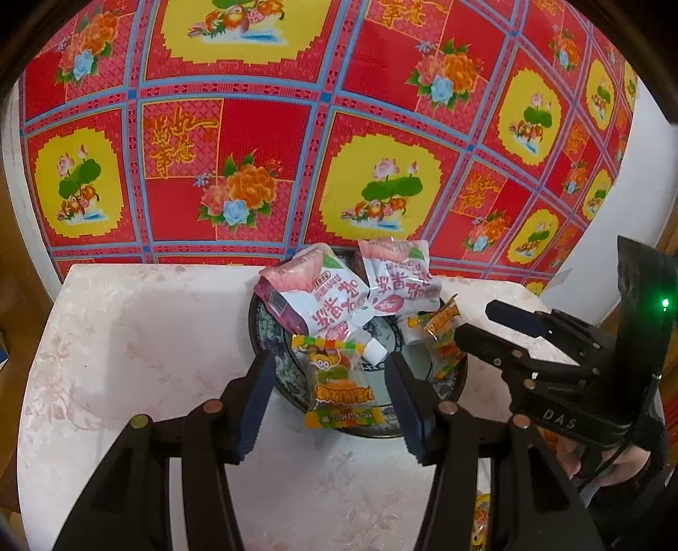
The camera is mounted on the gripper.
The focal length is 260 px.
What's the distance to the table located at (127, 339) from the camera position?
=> 5.6 in.
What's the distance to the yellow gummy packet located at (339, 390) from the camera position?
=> 5.2 in.
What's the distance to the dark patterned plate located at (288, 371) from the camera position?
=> 6.1 in.
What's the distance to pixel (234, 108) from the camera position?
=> 5.6 in.
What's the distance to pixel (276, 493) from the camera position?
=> 4.2 in.
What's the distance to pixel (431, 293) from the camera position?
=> 8.2 in.
